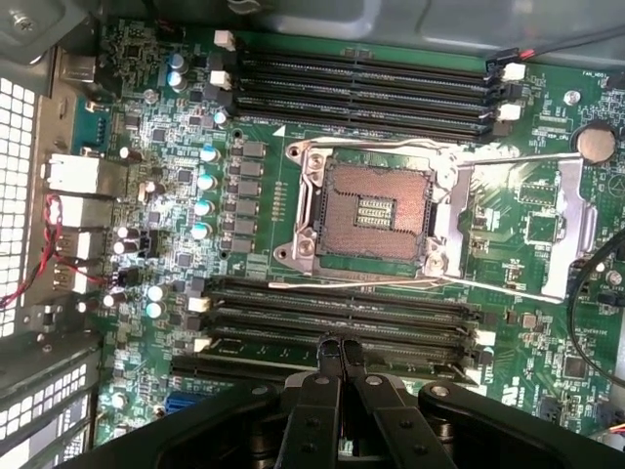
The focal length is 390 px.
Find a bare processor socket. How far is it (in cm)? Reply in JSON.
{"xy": [376, 210], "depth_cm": 20.8}
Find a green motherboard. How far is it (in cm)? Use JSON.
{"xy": [156, 195], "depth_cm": 21.1}
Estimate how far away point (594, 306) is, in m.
0.208
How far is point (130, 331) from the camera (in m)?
0.214
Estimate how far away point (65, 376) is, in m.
0.185
